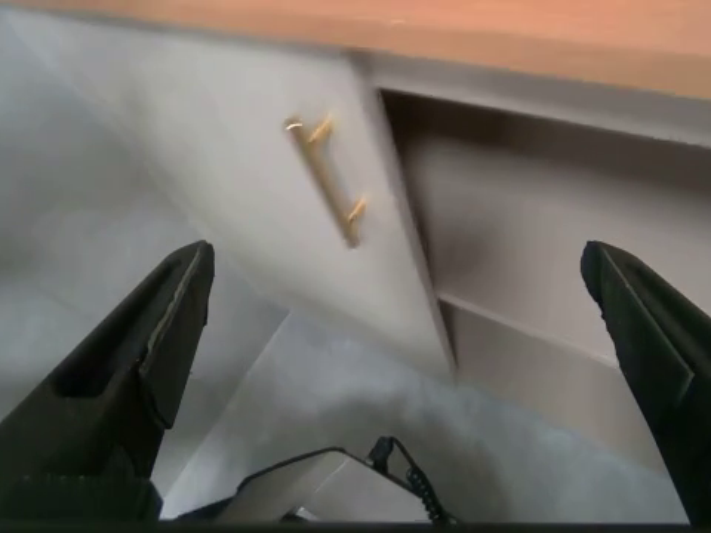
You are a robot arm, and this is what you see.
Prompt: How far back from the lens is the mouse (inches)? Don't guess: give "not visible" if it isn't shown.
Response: not visible

Prompt: How far off is point column 608, row 412 from whoever took this picture (inches)?
Response: 27.0 inches

Prompt: What's the camera depth reading for the brass handle (inches)? Don't guess: give "not visible" if it isn't shown.
Response: 16.8 inches

Prompt: what is distance between point column 82, row 73 and point column 267, row 401
In inches, please.
Response: 27.0 inches

